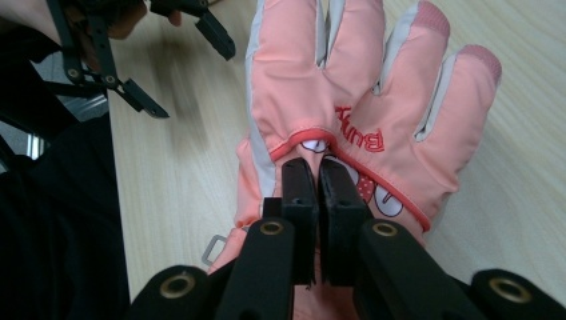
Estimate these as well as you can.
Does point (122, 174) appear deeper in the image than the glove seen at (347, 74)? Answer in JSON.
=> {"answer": true}
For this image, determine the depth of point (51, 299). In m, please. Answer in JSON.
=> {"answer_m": 0.277}
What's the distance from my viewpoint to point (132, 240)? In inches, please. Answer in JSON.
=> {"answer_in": 9.0}
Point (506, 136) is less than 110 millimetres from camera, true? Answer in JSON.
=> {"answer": false}
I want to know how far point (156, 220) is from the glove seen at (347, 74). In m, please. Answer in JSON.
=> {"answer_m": 0.198}
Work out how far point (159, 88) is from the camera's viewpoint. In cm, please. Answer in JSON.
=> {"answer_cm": 29.2}
